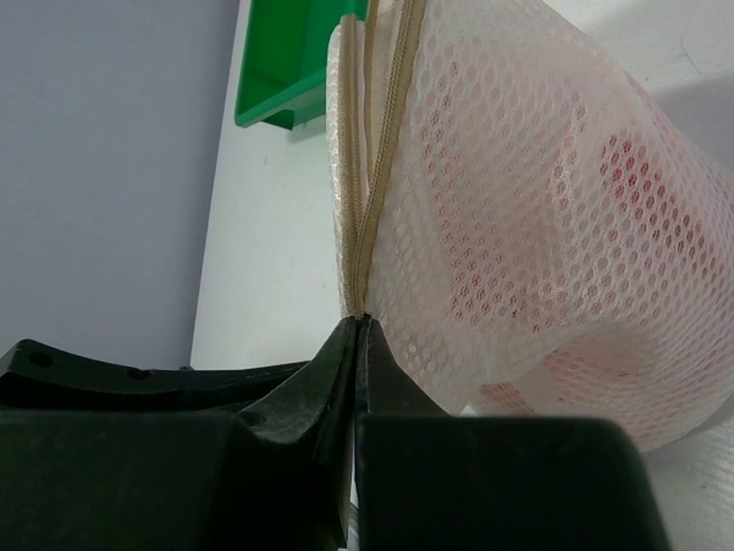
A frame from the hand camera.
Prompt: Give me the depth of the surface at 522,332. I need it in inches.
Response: 6.0 in, roughly.

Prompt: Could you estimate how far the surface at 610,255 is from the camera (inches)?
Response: 5.7 in.

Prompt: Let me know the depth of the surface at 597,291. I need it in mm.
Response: Its depth is about 146 mm.

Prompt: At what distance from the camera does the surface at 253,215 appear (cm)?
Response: Maybe 62.6 cm.

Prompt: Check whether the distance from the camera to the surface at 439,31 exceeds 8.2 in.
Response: No.

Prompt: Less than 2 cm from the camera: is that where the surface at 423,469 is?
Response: No.

